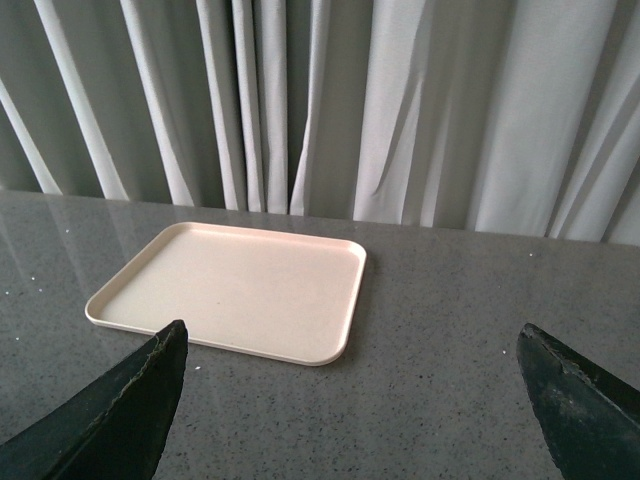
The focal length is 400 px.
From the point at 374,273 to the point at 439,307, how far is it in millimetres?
97

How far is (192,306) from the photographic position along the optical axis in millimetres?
469

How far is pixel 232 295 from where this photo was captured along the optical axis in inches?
19.10

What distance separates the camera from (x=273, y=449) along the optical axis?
0.32 meters

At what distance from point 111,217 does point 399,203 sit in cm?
46.9

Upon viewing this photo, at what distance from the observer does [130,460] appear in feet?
0.24

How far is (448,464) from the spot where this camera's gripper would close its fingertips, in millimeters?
275

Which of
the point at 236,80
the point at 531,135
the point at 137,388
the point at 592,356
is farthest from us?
the point at 236,80

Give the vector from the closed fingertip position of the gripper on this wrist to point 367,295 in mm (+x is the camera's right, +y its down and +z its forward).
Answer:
(50, 39, 386)

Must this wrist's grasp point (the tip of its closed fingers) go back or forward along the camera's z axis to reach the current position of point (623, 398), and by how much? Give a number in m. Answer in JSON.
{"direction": "back", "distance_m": 0.028}

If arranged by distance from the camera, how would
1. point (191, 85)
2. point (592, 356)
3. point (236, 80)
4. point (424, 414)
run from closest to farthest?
point (424, 414)
point (592, 356)
point (236, 80)
point (191, 85)

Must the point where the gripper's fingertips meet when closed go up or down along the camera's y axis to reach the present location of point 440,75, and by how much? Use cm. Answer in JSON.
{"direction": "up", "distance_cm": 23.0}

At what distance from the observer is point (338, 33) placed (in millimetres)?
496

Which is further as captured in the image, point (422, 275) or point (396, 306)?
point (422, 275)

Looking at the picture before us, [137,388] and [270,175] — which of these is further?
[270,175]

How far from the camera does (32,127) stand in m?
0.66

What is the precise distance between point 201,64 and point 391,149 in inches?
11.90

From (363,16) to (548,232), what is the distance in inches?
15.73

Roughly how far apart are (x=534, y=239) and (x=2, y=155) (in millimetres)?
922

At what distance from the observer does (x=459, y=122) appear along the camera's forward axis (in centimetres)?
53.2

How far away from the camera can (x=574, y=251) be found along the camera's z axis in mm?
566

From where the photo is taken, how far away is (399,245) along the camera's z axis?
58.2 centimetres

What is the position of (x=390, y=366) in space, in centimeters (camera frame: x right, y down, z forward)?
(6.9, 12.1, 39.4)

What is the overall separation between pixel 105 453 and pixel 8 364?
439 millimetres

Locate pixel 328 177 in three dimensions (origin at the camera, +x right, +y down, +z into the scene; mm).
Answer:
(13, -105, 623)

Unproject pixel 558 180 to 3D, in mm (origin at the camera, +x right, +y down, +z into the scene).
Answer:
(315, -85, 523)

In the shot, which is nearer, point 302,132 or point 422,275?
point 422,275
